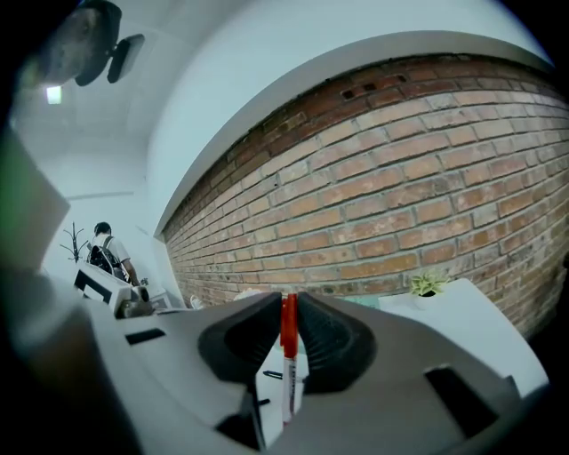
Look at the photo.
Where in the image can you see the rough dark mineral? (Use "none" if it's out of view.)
none
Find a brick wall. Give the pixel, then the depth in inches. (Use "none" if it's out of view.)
(401, 213), 11.5 in
